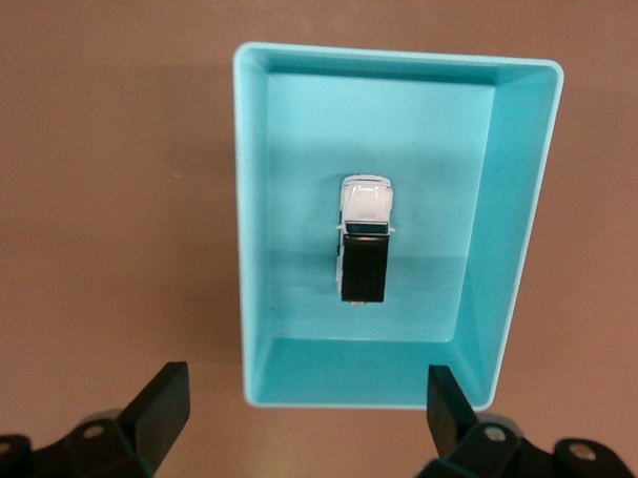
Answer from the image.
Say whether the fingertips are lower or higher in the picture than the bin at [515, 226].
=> The fingertips are lower in the picture.
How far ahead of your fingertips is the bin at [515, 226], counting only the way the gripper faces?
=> About 19.2 cm along the axis.
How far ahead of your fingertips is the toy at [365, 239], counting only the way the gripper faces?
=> About 21.9 cm along the axis.
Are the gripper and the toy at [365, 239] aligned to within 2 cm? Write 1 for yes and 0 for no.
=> 0
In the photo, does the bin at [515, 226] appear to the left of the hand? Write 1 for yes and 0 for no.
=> 0
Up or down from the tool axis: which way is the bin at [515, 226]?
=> You'd move up.
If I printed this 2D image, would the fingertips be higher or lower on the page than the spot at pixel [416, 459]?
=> In the 2D image, the fingertips appear higher than the spot at pixel [416, 459].
